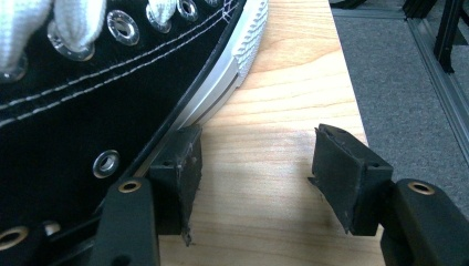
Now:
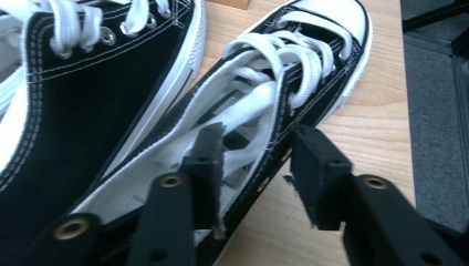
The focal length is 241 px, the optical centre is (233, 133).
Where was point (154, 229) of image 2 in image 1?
on the gripper
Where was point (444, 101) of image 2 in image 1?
[411, 63]
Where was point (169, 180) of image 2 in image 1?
on the gripper
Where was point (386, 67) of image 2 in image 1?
[308, 16]
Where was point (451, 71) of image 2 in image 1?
[410, 33]
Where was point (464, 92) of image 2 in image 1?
[427, 51]
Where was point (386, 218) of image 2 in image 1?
on the gripper
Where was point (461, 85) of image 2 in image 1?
[423, 45]
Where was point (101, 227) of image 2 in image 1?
on the gripper
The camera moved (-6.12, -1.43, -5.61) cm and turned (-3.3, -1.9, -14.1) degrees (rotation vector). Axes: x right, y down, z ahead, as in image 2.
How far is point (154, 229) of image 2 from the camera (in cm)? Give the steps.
Same point in image 1: it moves with the camera, so can't triangulate
Depth ≈ 5.4 cm
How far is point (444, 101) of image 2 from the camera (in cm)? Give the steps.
Same point in image 1: (411, 63)
Lens distortion: small
With the camera's turn undone = (411, 63) rotated by (3.3, 1.9, 14.1) degrees = (440, 94)
Disparity in y = 94 - 101 = -7 px, too small to triangulate
Depth ≈ 98.4 cm
